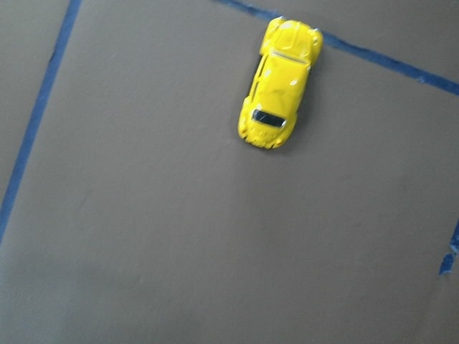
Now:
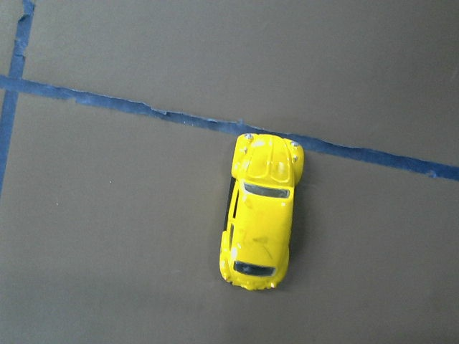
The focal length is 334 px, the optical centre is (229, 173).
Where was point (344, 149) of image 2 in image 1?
[354, 48]
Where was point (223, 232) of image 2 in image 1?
[245, 98]
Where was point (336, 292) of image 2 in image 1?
[327, 163]
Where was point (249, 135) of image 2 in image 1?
[280, 18]
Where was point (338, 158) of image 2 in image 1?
[348, 55]
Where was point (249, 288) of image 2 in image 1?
[258, 143]
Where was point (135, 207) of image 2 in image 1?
[177, 68]
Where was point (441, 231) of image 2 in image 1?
[420, 127]
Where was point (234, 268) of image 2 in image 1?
[252, 117]
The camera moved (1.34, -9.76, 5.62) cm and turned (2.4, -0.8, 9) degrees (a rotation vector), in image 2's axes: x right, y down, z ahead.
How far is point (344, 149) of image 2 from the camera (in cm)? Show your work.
Same point in image 1: (354, 48)
Lens distortion: small
With the camera's turn undone = (354, 48) rotated by (-2.4, 0.8, -9) degrees = (337, 45)
Disparity in y = 45 - 149 = -104 px
Pixels from centre = 45 - 173 = -128 px
Depth = (focal length * move down - pixels from centre * move ahead) / disparity = (334 * (-9.76) - (-128) * 5.62) / (-104) = (-3259.84 - (-719.36)) / (-104) = -2540.48 / (-104) = 24.4 cm
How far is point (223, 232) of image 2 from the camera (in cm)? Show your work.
Same point in image 1: (245, 98)
Lens distortion: small
With the camera's turn undone = (245, 98) rotated by (-2.4, 0.8, -9) degrees = (239, 111)
Disparity in y = 111 - 232 = -121 px
Pixels from centre = 111 - 173 = -62 px
Depth = (focal length * move down - pixels from centre * move ahead) / disparity = (334 * (-9.76) - (-62) * 5.62) / (-121) = (-3259.84 - (-348.44)) / (-121) = -2911.4 / (-121) = 24.1 cm
